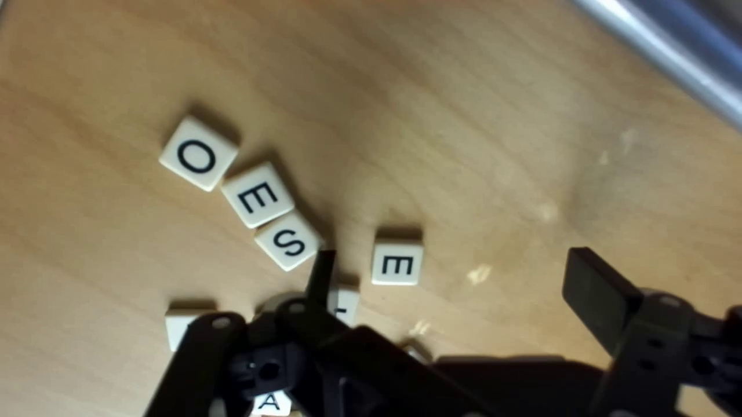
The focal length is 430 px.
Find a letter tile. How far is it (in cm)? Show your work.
Pixel: (397, 263)
Edge pixels: (372, 261), (421, 263)
Apparent span = √((421 - 372)² + (263 - 261)²) = 49 px
True span ≈ 1.9 cm
Distance from the camera = focal length × true span / apparent span = 430 × 1.9 / 49 = 16.7 cm
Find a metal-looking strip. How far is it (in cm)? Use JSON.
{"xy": [666, 49], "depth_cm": 11.9}
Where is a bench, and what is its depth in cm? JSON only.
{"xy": [492, 127], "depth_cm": 14.2}
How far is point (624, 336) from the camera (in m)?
0.095
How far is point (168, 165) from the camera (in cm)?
13.4
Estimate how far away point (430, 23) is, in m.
0.127
